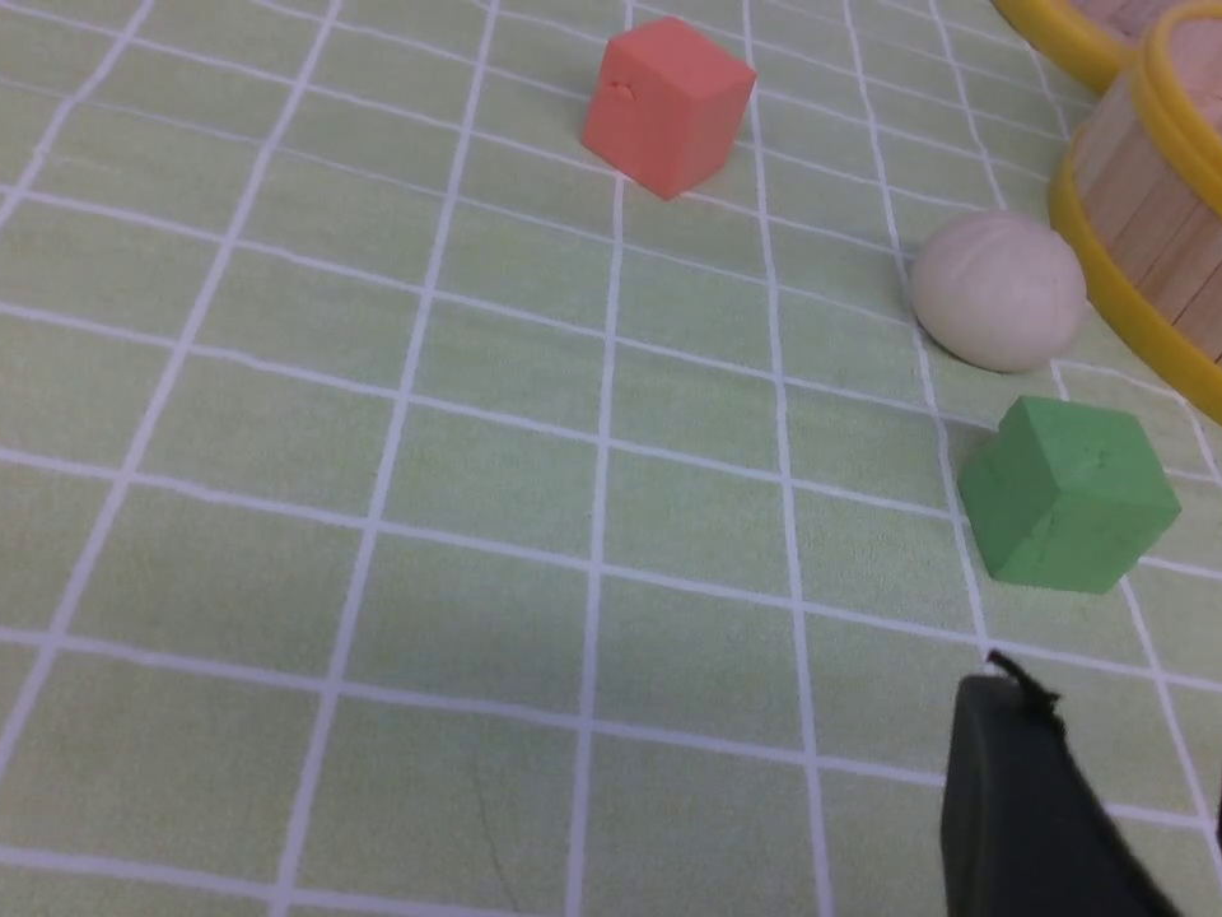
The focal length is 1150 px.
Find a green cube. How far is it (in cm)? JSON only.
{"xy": [1071, 504], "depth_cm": 27.8}
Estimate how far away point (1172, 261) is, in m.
0.37
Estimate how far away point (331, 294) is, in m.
0.29
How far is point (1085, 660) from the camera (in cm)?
29.2
